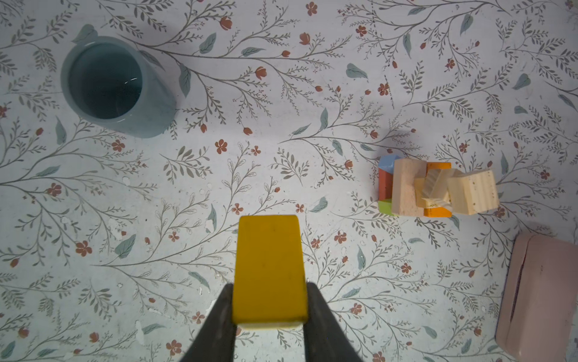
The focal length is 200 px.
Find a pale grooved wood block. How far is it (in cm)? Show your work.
Position in the image: (410, 169)
Endpoints: (407, 215), (410, 159)
Size in pixels = sqrt((410 - 407)**2 + (215 - 159)**2) = 56 px
Actual size ~ 5.9 cm
Distance from the camera = focal length * actual size / size in pixels = 200 * 5.9 / 56 = 21.1 cm
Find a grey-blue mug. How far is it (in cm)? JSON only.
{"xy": [115, 92], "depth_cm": 24.2}
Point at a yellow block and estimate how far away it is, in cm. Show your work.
Position in the image: (269, 289)
Endpoints: (235, 271), (304, 271)
Size in pixels = 304 - 235 = 69 px
Actual size ~ 2.9 cm
Distance from the camera = focal length * actual size / size in pixels = 200 * 2.9 / 69 = 8.4 cm
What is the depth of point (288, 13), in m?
0.273
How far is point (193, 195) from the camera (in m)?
0.264
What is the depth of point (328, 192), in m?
0.278
